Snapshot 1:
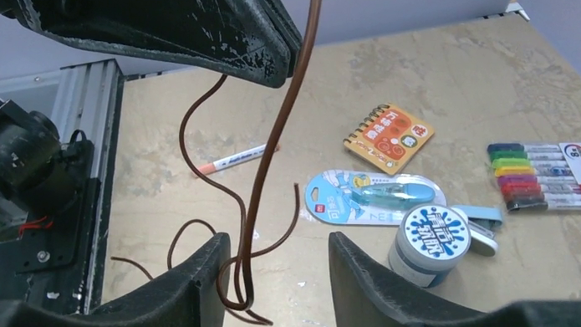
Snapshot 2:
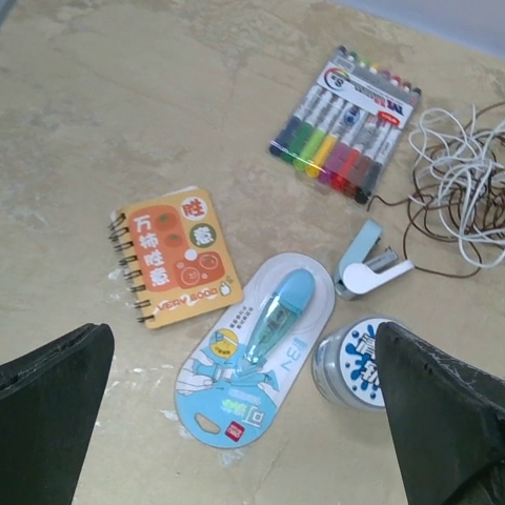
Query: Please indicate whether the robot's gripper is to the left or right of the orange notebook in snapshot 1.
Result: left
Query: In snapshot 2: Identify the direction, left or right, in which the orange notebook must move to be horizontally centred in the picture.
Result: right
